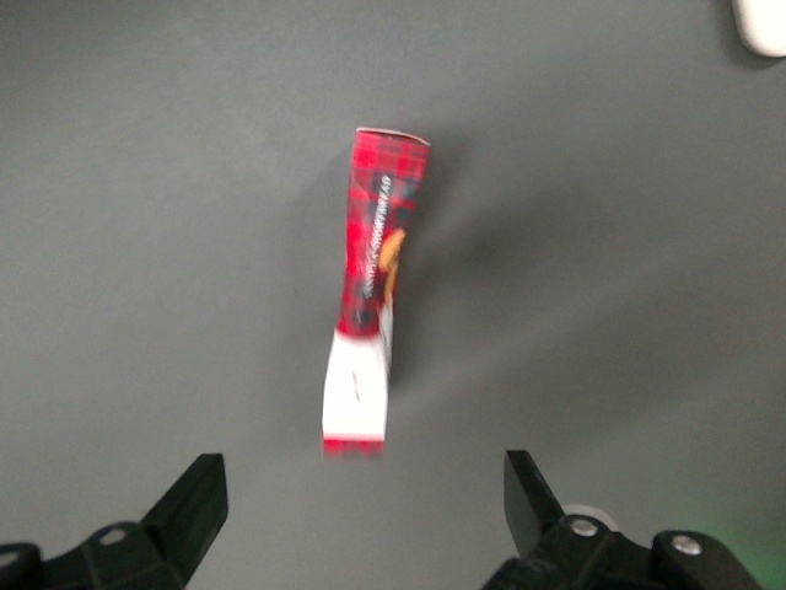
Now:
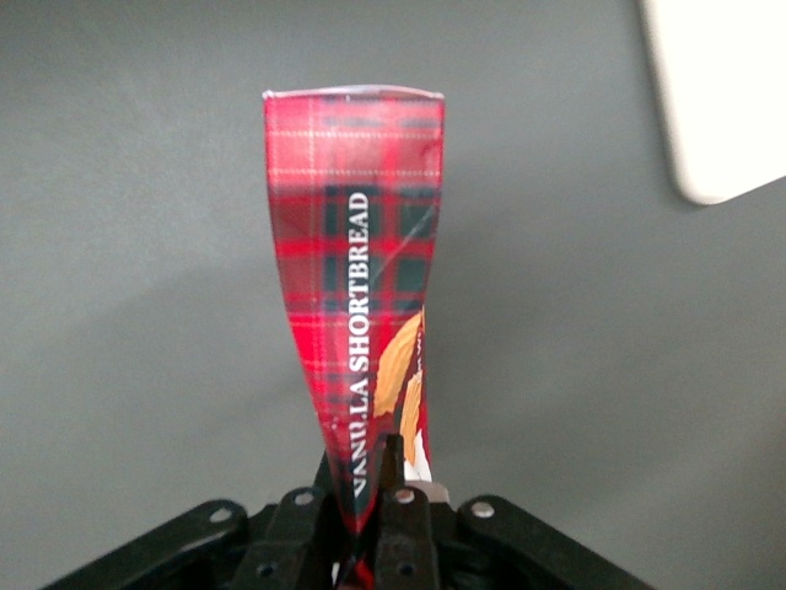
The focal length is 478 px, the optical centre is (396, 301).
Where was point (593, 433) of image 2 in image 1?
[663, 312]
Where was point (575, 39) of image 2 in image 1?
out of view
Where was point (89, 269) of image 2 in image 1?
[173, 197]
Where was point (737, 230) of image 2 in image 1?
out of view
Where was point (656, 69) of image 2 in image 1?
out of view
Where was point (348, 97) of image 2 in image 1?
moved
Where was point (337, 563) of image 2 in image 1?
moved
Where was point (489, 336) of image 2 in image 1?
[546, 222]
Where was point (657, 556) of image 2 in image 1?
[737, 430]
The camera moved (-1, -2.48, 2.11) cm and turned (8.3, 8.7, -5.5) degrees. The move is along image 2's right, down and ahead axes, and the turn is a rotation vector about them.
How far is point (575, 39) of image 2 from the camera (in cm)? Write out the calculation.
Match in image 1: out of view, so can't triangulate
Depth by eye ≈ 34.3 cm
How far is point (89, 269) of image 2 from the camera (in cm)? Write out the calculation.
Match in image 1: (173, 197)
Lens distortion: small
Corrected for the turn = (173, 197) rotated by (-8.3, -8.7, 5.5) degrees = (93, 236)
Shift in y = 236 - 269 = -33 px
Pixels from centre = 236 - 301 = -65 px
Depth = (focal length * move down - pixels from centre * move ahead) / shift = (478 * (-2.48) - (-65) * 2.11) / (-33) = (-1185.44 - (-137.15)) / (-33) = -1048.29 / (-33) = 31.8 cm
